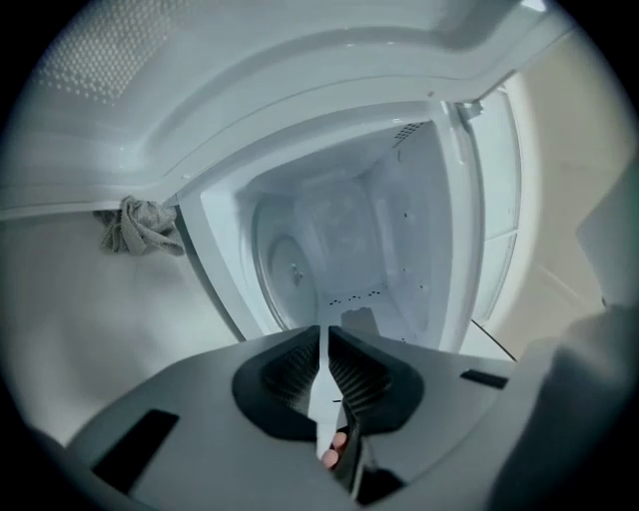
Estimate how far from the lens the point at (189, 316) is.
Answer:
About 0.110 m.
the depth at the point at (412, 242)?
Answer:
About 0.210 m.
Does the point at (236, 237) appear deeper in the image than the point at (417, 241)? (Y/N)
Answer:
N.
